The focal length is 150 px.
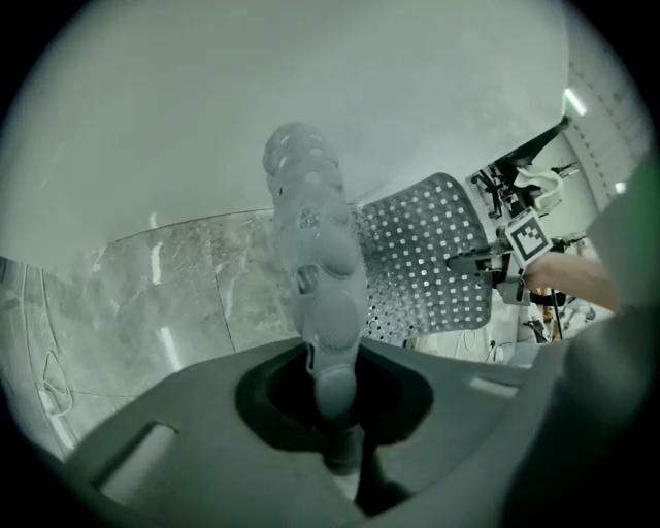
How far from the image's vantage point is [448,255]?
0.266m

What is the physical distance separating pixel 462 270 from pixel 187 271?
1.736ft

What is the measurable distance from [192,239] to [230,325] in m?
0.190

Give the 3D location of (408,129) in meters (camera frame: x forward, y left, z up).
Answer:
(0.196, -0.132, 0.215)

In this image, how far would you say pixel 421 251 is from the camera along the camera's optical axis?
0.294m

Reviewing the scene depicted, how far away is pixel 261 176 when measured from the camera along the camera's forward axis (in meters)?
0.234

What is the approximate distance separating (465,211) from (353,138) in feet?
0.793

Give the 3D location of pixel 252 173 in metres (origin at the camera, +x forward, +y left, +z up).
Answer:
(0.220, 0.124, 0.140)

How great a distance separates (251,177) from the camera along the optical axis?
228 millimetres

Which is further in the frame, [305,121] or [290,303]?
[290,303]

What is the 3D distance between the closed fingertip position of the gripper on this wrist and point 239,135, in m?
0.244

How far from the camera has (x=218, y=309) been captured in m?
0.253

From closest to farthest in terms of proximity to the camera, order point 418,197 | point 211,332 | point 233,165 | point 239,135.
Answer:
point 239,135 < point 233,165 < point 211,332 < point 418,197

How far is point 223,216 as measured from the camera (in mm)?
292

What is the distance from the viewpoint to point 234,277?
0.278m

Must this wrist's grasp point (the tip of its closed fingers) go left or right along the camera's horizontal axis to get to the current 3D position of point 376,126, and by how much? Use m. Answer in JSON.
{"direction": "right", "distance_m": 0.064}

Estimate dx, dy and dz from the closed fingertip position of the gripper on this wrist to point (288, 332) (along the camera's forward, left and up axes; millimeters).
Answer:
(177, 88, -91)

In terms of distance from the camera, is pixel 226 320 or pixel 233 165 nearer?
pixel 233 165

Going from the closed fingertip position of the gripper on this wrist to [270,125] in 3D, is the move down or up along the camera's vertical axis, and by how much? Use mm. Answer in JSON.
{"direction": "up", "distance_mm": 220}

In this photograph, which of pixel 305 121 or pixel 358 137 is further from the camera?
pixel 358 137

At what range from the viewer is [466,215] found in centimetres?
23.1

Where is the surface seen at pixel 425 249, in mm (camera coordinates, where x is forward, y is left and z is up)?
(289, -197, 21)

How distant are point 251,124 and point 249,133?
0.014m

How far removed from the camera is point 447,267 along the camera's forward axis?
0.885ft

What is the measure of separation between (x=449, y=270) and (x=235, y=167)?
1.383 feet

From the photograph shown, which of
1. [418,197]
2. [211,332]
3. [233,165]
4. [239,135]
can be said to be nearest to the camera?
[239,135]

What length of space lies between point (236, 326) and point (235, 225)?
20.5 centimetres
